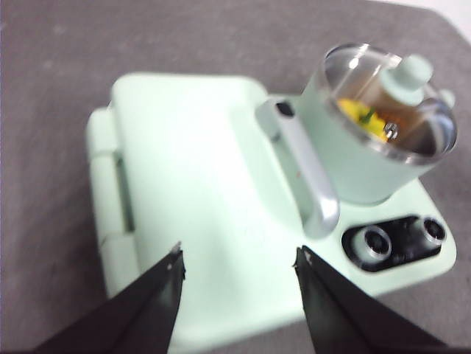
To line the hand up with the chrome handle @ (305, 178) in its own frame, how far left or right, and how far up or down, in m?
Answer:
0.053 m to the right, 0.028 m down.
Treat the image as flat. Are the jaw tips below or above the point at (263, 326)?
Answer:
Above.
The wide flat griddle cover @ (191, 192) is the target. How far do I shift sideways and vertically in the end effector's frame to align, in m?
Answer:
0.042 m to the left, 0.037 m down.
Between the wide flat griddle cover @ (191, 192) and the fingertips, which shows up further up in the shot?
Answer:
The wide flat griddle cover @ (191, 192).
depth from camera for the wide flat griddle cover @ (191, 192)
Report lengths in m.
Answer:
0.275 m.
